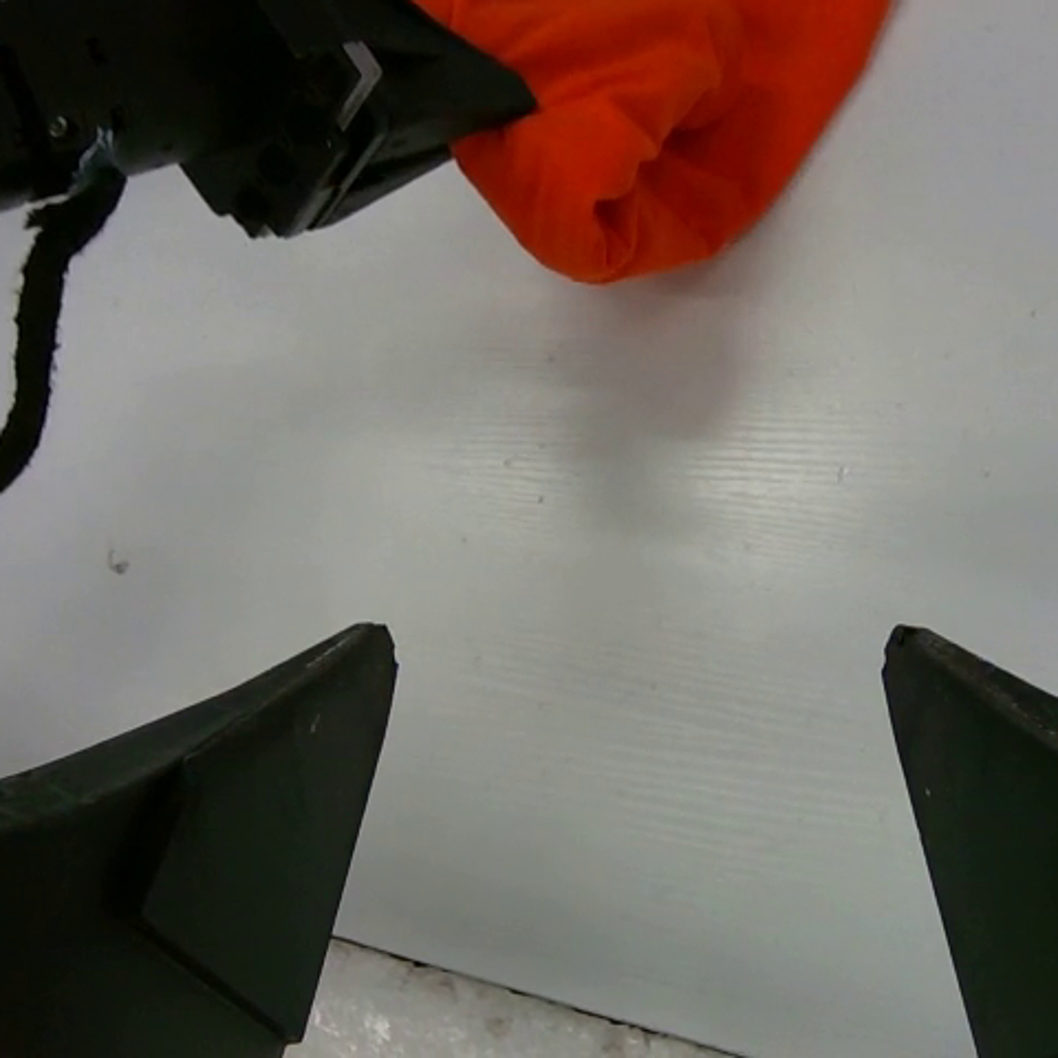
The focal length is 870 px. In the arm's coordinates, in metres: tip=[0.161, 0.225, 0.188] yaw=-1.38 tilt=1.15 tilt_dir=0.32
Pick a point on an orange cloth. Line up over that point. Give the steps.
Orange cloth: at (682, 109)
Spot straight below the gripper: (787, 714)
Offset right in the picture ~ -0.015 m
Offset up in the picture ~ 0.207 m
Picture right, in the arm's axes = (cos(yaw), sin(yaw)) = (cos(-1.38), sin(-1.38)) = (0.190, -0.982)
Picture up, in the arm's axes = (-sin(yaw), cos(yaw)) = (0.982, 0.190)
Move = offset right * picture right + offset up * picture up = -0.015 * (0.190, -0.982) + 0.207 * (0.982, 0.190) = (0.200, 0.054) m
New position = tip + move = (0.161, 0.225) + (0.200, 0.054) = (0.361, 0.279) m
Length of the move = sqrt(0.200**2 + 0.054**2) = 0.207 m
Already lined up (within 0.02 m)? 0.207 >= 0.02, so no
